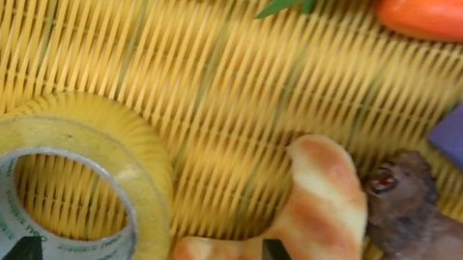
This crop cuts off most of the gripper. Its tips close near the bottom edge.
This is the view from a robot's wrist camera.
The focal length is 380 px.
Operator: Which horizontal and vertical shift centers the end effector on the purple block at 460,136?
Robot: Just 0.153 m to the right and 0.044 m up.
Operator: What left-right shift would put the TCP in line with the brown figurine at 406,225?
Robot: 0.128 m to the right.
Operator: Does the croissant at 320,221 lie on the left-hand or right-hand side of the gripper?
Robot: Pretty sure it's right.
